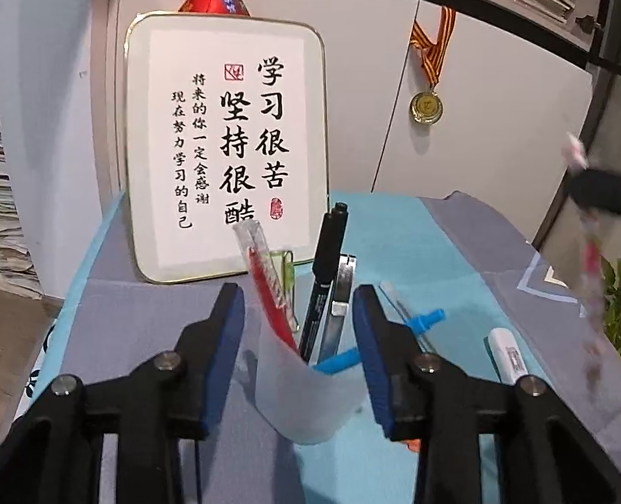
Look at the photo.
Q1. What is the distance between the camera and the red pen at pixel (266, 290) (centimetres)? No need to be exact. Just the number.
A1. 17

Q2. What distance is there between the white eraser-like stick at pixel (506, 354) and the black marker at pixel (324, 272) (centimetres)? No need to be exact. Just the number.
A2. 21

Q3. The translucent pen cup at pixel (307, 396) is how far from the camera (centimetres)? No need to be exact. Just the number.
A3. 18

Q4. What distance separates the black marker at pixel (324, 272) from the camera (centimetres)? No need to be exact. Just the number.
A4. 20

